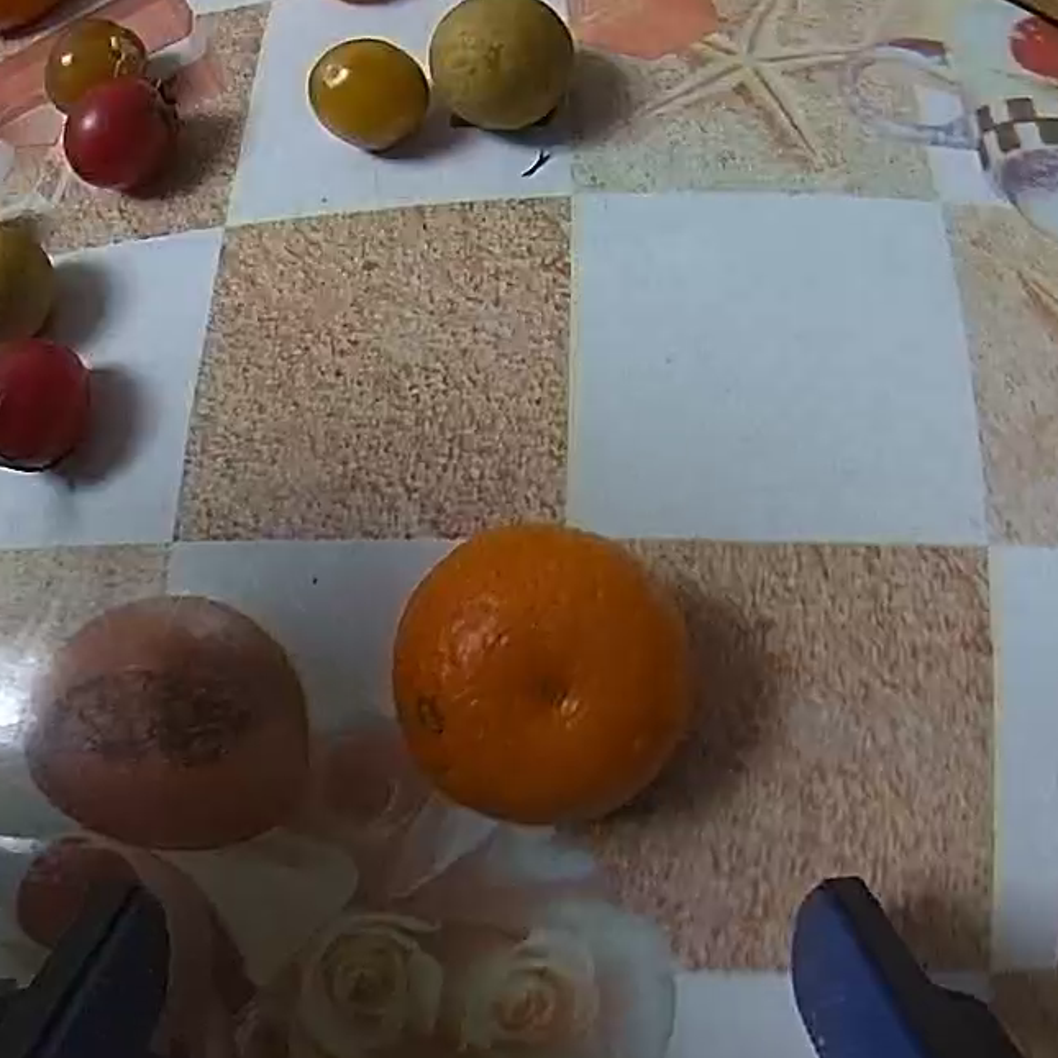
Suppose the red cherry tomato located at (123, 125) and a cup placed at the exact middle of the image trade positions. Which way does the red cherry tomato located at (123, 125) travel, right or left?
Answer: Right
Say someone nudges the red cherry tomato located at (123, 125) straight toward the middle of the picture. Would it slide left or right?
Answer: Right
